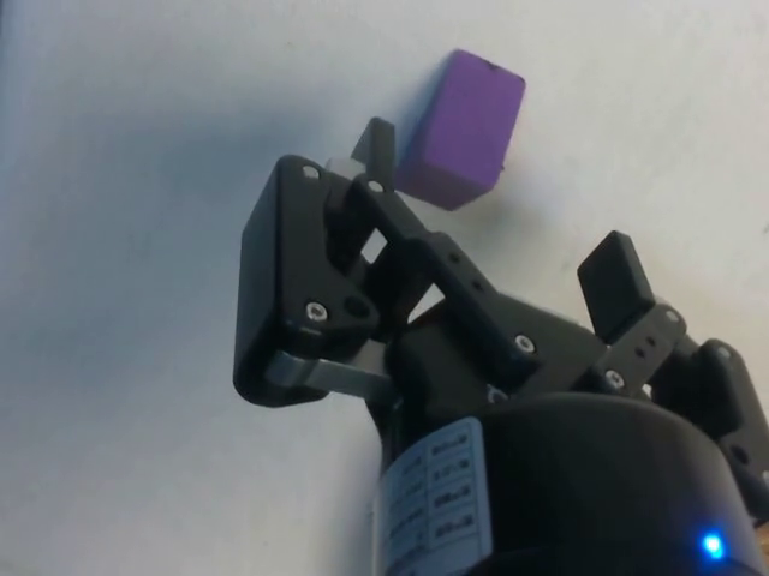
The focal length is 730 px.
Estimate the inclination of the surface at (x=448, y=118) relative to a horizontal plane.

About 38 degrees.

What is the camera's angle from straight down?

About 36 degrees.

